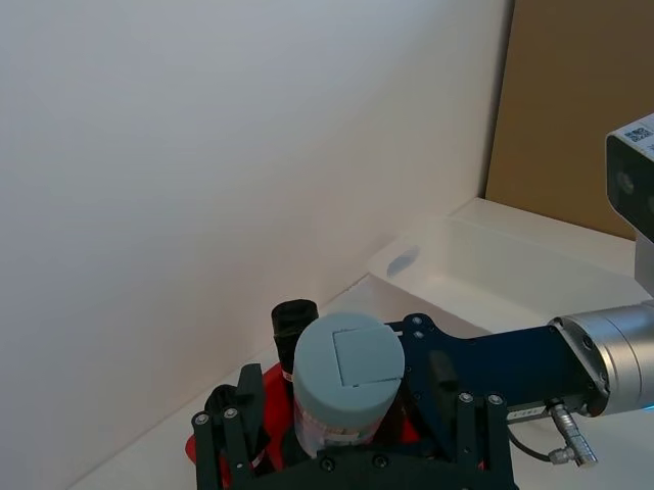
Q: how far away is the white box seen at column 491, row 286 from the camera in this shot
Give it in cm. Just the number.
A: 63.4
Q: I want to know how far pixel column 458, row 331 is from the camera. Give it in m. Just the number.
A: 0.464
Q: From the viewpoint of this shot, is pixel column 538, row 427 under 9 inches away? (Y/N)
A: N
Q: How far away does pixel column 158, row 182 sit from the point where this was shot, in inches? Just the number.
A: 15.6
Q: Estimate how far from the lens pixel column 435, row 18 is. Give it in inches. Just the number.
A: 24.0
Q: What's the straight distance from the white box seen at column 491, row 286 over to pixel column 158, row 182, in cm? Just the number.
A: 50.3
